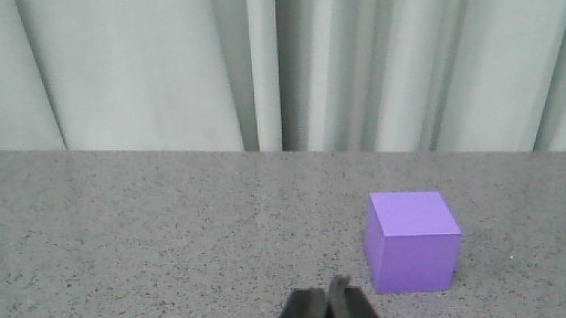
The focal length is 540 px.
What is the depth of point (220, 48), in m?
0.576
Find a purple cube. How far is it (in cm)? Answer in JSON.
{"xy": [413, 234], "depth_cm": 41.1}
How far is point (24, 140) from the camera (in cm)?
59.9
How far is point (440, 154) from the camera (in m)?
0.645
